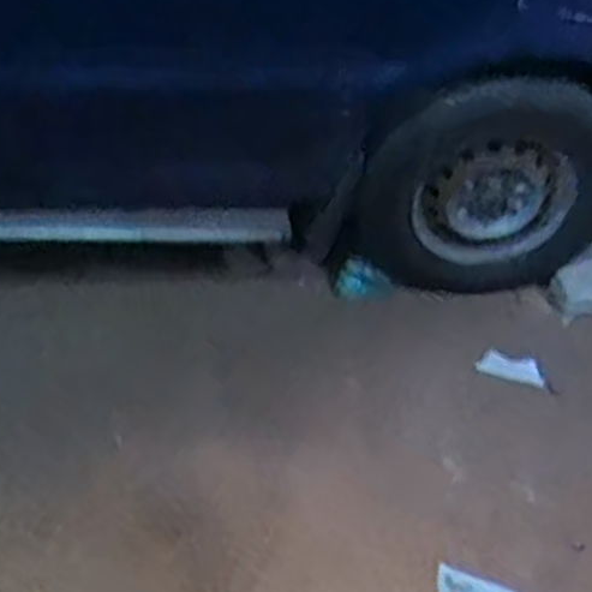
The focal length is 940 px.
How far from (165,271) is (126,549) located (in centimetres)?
71.3

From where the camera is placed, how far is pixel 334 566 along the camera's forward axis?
74.40 inches

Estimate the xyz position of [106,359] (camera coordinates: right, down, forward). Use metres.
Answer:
(-0.458, 0.153, 2.256)

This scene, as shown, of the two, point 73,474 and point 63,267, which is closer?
point 73,474

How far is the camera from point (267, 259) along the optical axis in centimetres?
234.1

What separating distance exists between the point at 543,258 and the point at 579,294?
128 mm

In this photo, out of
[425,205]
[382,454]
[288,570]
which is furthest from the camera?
[425,205]

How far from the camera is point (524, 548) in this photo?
1.958 m

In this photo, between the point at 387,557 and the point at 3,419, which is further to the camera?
the point at 3,419

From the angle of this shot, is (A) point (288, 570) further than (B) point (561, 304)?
No

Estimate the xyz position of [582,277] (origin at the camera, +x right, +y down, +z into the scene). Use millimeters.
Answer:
(750, -51, 2532)

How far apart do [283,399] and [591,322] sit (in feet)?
3.009

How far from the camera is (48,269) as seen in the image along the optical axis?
89.00 inches

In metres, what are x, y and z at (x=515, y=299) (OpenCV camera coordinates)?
(0.568, 0.006, 2.501)

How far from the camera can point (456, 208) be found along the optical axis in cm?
234.8

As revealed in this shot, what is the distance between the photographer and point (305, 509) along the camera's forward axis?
192.0 cm

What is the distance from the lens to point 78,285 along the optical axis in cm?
226.8

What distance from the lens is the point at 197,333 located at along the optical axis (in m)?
2.290

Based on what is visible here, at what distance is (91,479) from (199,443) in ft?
0.768

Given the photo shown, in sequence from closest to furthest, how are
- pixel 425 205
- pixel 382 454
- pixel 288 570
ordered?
pixel 288 570 < pixel 382 454 < pixel 425 205

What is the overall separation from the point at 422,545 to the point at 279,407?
407mm

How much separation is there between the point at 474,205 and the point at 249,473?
0.883 meters

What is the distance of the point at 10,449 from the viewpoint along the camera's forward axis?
2106 millimetres
